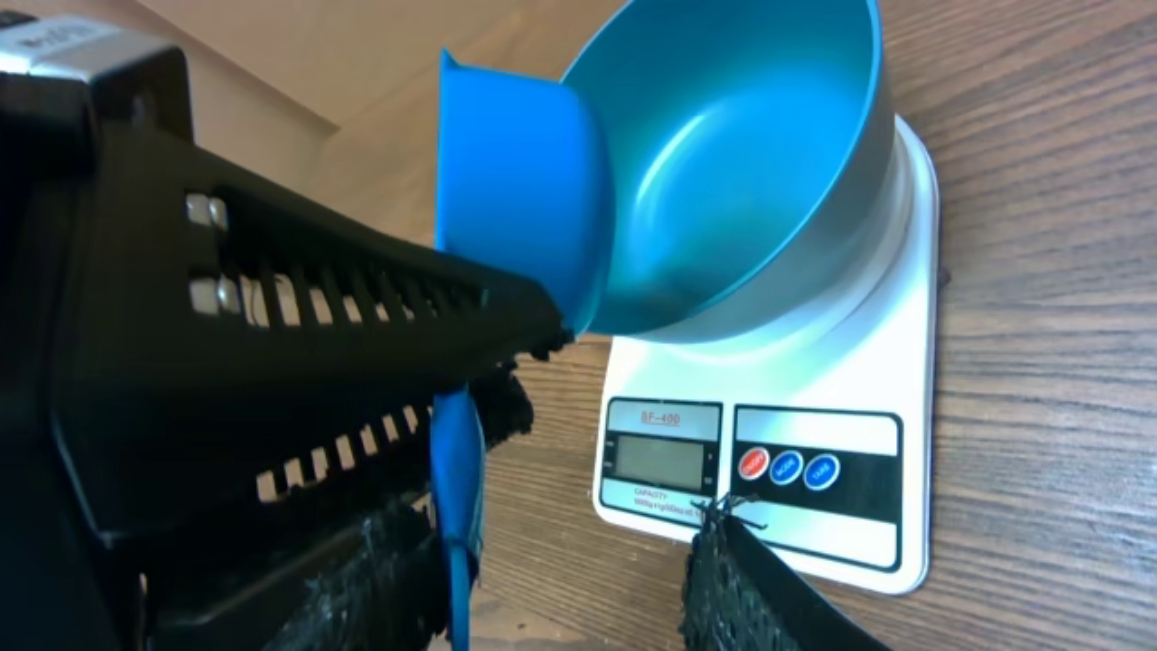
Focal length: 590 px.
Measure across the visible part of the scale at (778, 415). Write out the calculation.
Physical size ≈ 14.9 cm
Edges: (614, 346), (934, 356)
Apparent size = √((934 - 614)² + (356 - 346)²) = 320 px
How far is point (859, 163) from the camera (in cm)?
17.1
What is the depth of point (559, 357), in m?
0.377
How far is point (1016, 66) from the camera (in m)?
0.245
